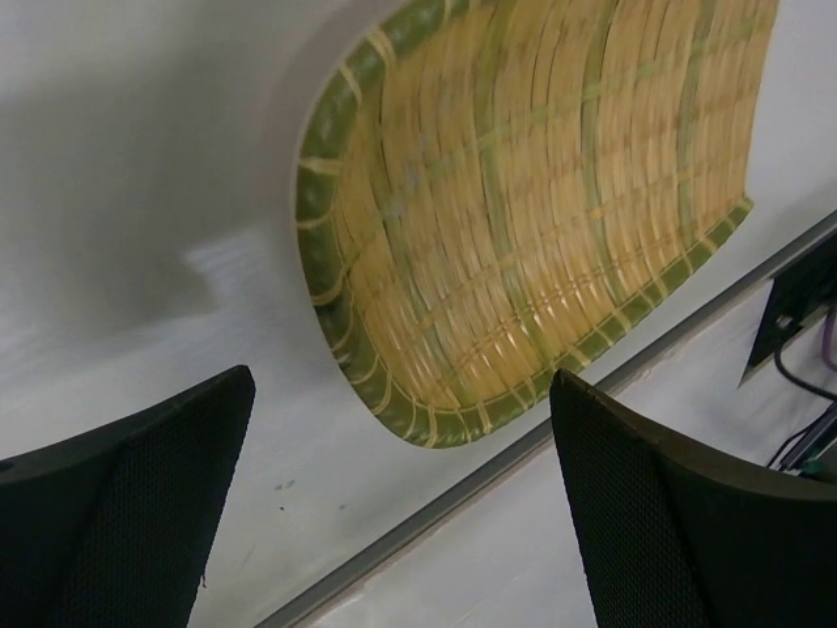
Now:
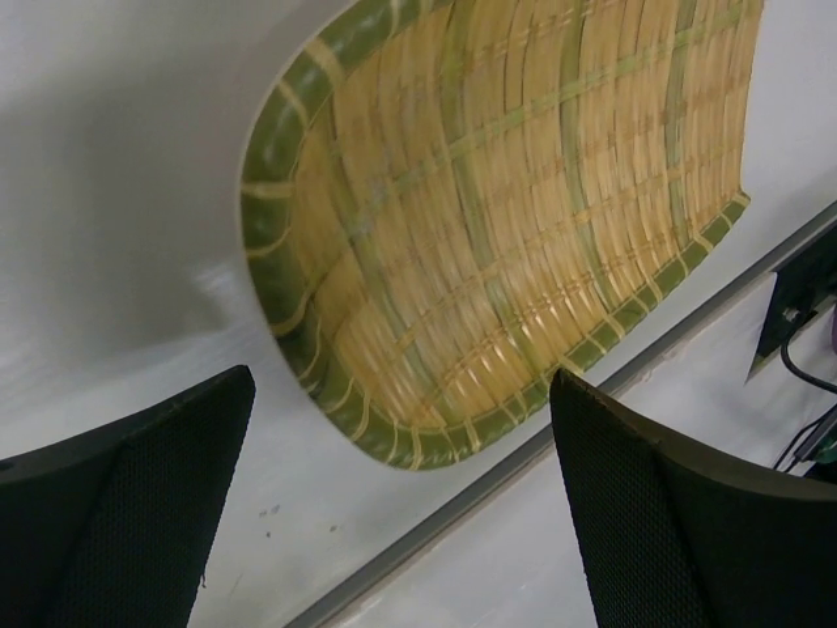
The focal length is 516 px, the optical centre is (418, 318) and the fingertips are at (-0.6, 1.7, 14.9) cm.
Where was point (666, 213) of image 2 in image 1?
[674, 214]
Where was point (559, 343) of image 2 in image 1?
[568, 333]
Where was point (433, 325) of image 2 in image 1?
[452, 309]
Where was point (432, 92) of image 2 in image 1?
[468, 85]
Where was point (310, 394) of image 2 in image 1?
[340, 365]
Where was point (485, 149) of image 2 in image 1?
[510, 143]
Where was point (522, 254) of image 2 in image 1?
[538, 246]
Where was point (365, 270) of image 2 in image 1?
[394, 252]
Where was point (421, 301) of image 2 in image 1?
[443, 286]
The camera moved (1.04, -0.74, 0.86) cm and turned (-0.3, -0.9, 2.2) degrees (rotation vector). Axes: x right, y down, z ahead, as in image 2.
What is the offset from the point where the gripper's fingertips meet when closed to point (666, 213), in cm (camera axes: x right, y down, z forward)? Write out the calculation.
In image 1: (674, 214)
Lens distortion: small
Corrected for the turn = (674, 214) rotated by (0.3, 0.9, -2.2) degrees = (680, 200)
Disparity in x = 680 - 666 = 14 px
Pixels from centre = 680 - 418 = 262 px
Depth = (focal length · move right - pixels from centre · move ahead) / disparity = (516 · 1.04 - 262 · 0.86) / 14 = (536.64 - 225.32) / 14 = 311.32 / 14 = 22.2 cm
Right of the camera = (x - centre x) · depth / focal length = (666 - 418) · 22.2 / 516 = 10.7 cm
Down from the camera = (y - centre y) · depth / focal length = (213 - 318) · 22.2 / 516 = -4.5 cm
Offset = (right, down, depth) - fingertips = (10.7, -4.5, 22.2) - (-0.6, 1.7, 14.9) = (11.3, -6.2, 7.3) cm
Between the fingers? no
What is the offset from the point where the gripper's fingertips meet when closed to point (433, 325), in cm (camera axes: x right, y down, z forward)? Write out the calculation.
In image 1: (452, 309)
Lens distortion: small
Corrected for the turn = (452, 309) rotated by (0.3, 0.9, -2.2) degrees = (460, 305)
Disparity in x = 460 - 433 = 27 px
Pixels from centre = 460 - 418 = 42 px
Depth = (focal length · move right - pixels from centre · move ahead) / disparity = (516 · 1.04 - 42 · 0.86) / 27 = (536.64 - 36.12) / 27 = 500.52 / 27 = 18.5 cm
Right of the camera = (x - centre x) · depth / focal length = (433 - 418) · 18.5 / 516 = 0.5 cm
Down from the camera = (y - centre y) · depth / focal length = (325 - 318) · 18.5 / 516 = 0.3 cm
Offset = (right, down, depth) - fingertips = (0.5, 0.3, 18.5) - (-0.6, 1.7, 14.9) = (1.1, -1.4, 3.6) cm
Between the fingers? no
